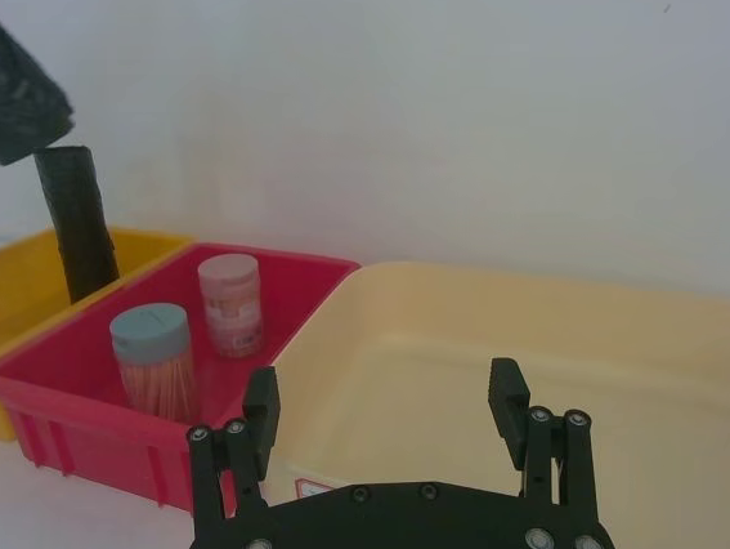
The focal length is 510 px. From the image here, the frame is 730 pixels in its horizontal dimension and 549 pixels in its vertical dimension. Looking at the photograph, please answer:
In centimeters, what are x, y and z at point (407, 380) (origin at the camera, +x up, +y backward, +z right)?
(-8.4, -40.0, 3.4)

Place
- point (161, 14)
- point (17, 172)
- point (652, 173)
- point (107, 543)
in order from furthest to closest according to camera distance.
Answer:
point (17, 172) > point (161, 14) > point (652, 173) > point (107, 543)

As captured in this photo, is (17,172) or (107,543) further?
(17,172)

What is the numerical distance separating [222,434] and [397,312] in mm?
302

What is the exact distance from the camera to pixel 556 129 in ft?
1.342

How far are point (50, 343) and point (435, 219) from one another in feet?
1.075

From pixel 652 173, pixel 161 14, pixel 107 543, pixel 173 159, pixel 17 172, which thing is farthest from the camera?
pixel 17 172

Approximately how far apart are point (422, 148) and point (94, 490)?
1.187 ft

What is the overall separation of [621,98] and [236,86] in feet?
1.130

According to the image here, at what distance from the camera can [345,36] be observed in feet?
1.436

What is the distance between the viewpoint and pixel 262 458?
14.7cm

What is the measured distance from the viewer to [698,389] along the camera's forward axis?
0.380 metres

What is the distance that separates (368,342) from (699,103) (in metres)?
0.310

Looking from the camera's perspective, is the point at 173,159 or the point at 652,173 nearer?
the point at 652,173

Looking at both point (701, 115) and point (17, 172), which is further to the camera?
point (17, 172)

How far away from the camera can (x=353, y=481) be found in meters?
0.320

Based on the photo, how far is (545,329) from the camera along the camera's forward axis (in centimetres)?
41.0

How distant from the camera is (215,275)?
40.2 cm

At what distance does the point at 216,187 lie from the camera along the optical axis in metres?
0.548

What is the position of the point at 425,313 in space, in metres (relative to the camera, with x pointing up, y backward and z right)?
(-0.034, -0.437, 0.052)

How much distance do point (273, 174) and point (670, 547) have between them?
0.437m

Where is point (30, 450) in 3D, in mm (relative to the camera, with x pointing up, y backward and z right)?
(-113, -323, -214)

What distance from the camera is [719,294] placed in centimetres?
41.3
